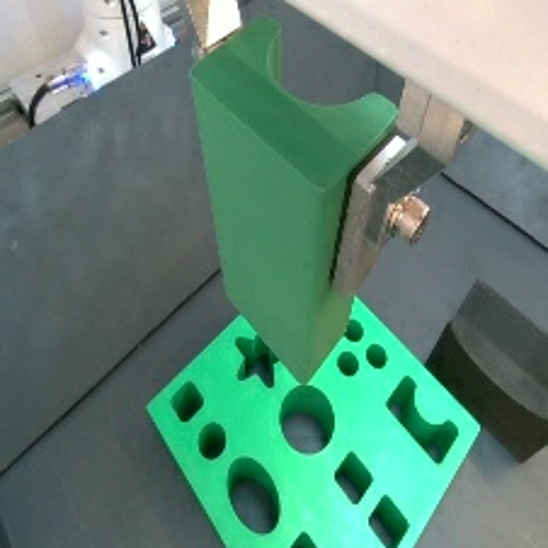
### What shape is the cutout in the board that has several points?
It is shaped like a star.

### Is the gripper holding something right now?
Yes, it is holding a green block.

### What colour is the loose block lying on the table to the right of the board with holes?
It is dark grey, almost black.

### Estimate, in the real 3D scene, the distance from the green board @ <323, 459> to the spot at pixel <134, 520>.
About 0.189 metres

